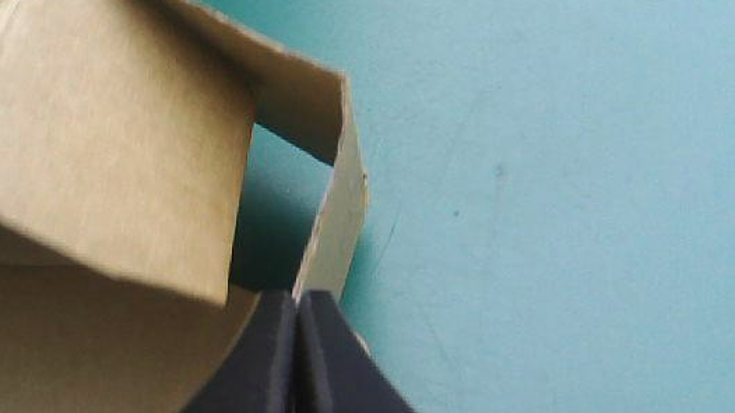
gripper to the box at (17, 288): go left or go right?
Left, judging by the image.
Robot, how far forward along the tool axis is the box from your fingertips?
Close to 7.5 inches.
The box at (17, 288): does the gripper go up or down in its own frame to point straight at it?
It's down.
